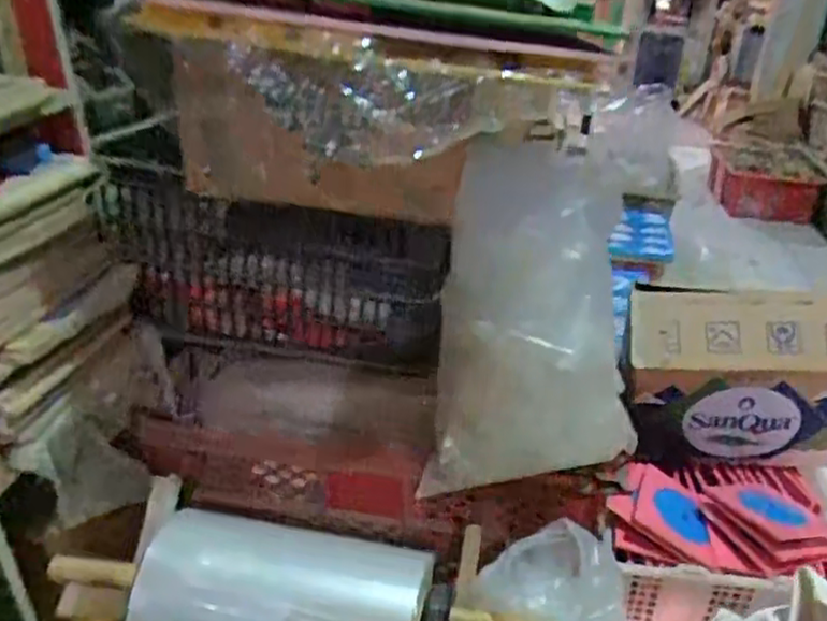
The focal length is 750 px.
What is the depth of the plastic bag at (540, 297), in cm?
79.6
